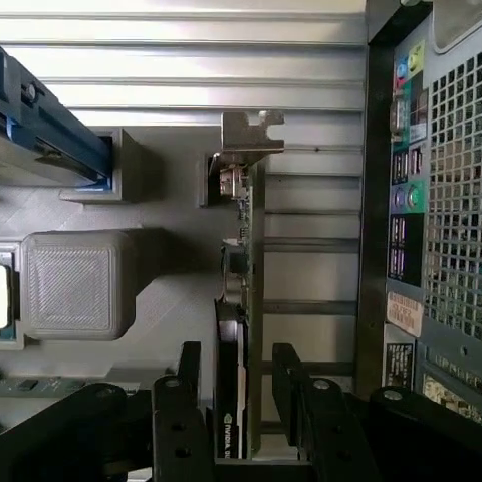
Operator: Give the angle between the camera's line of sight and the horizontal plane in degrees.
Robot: 84
